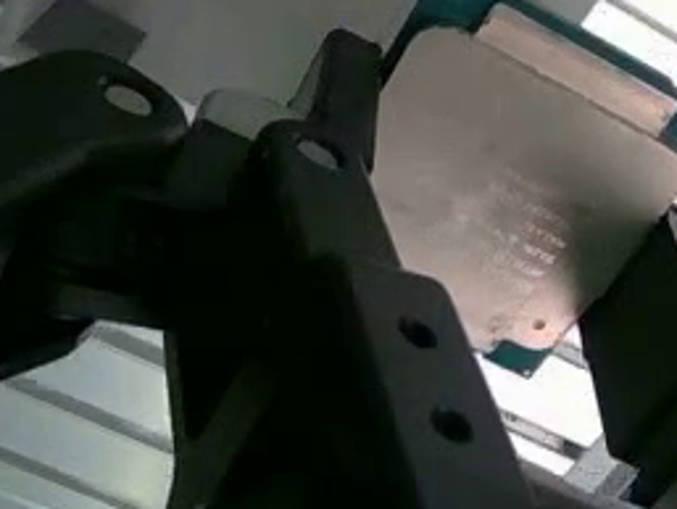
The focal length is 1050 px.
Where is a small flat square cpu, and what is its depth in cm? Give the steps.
Position in the image: (522, 220)
Edges: (385, 65), (630, 253)
Size in the image = √((630 − 385)² + (253 − 65)²) = 309 px
Physical size ≈ 4.3 cm
Distance = focal length × physical size / size in the image = 1050 × 4.3 / 309 = 14.6 cm
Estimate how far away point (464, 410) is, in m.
0.079
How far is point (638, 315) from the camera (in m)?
0.141
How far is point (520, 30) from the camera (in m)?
0.131
